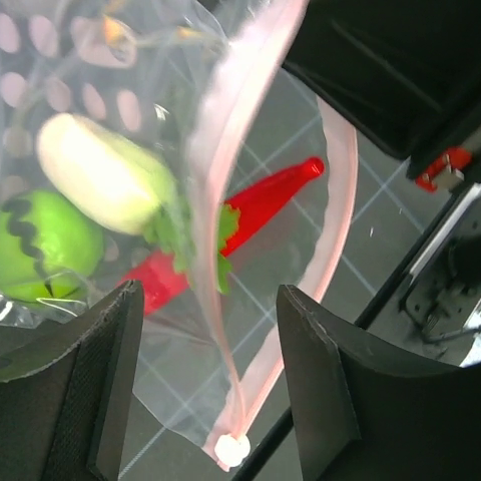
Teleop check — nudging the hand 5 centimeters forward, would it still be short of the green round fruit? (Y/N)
Y
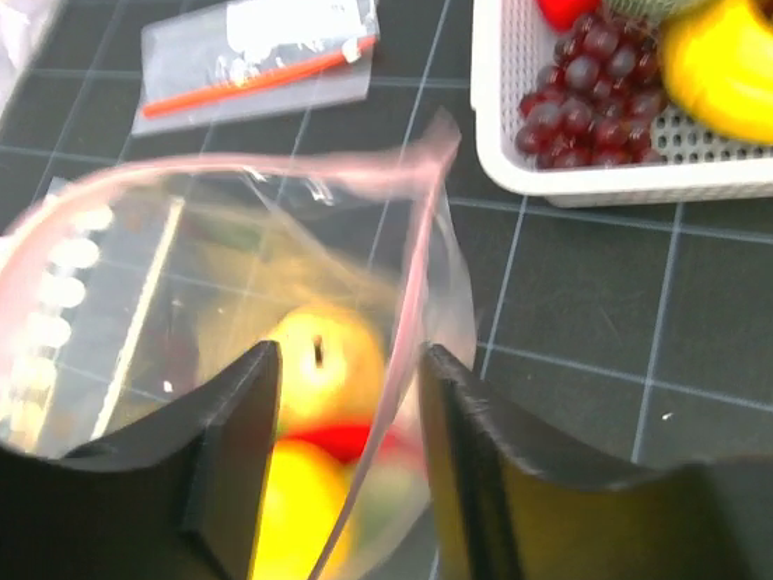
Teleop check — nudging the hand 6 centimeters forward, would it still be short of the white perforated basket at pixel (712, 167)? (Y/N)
Y
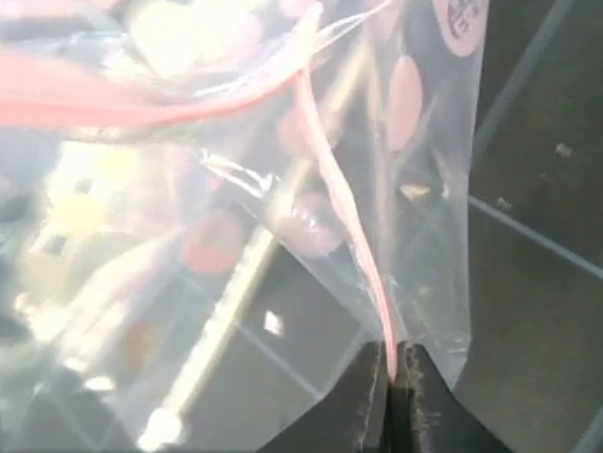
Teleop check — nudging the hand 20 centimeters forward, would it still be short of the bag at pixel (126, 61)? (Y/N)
Y
